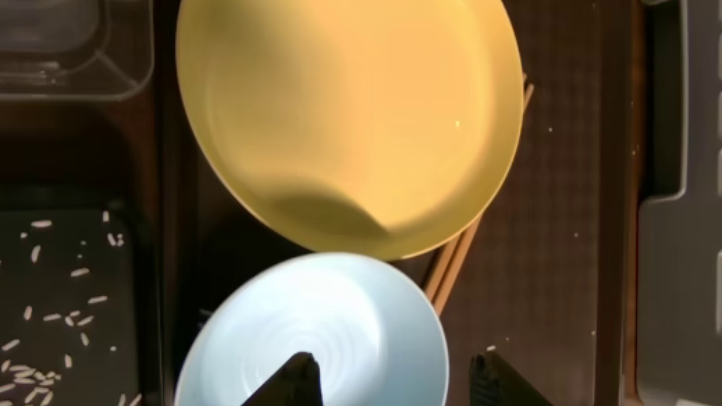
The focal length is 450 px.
Seen from the camera, of the surface at [618, 164] and the surface at [54, 262] the further one is the surface at [618, 164].
The 3D distance between the surface at [618, 164] and the surface at [447, 232] comes to 174 millimeters.
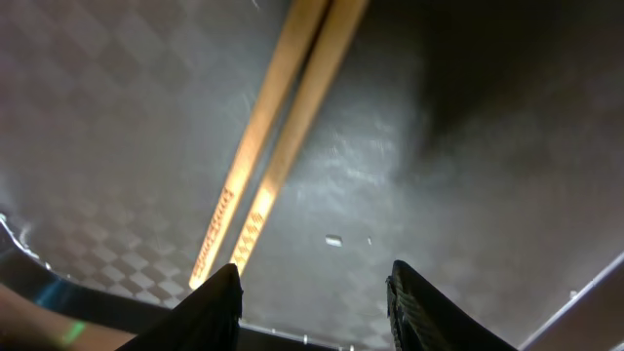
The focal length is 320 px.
Seen from the camera, of the surface at [572, 256] and the surface at [593, 130] the further one is the surface at [572, 256].
The 3D distance between the surface at [136, 310] and the surface at [275, 128] comes to 157 millimeters.
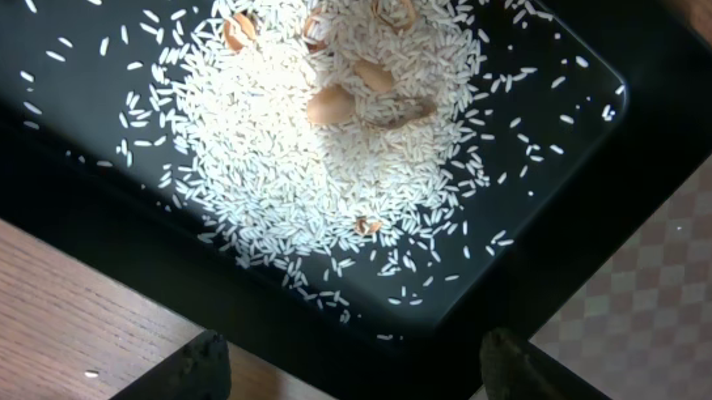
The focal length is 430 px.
The 3D distance between the surface at [554, 60] and the surface at [28, 43] comes to 210 millimeters.
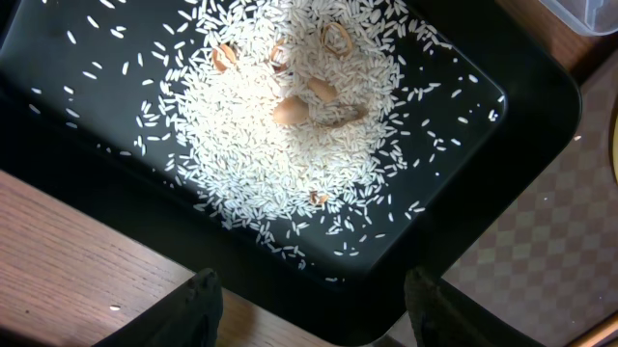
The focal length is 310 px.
The 3D distance between the surface at [160, 328] and the surface at [570, 316] comes to 302 millimeters.
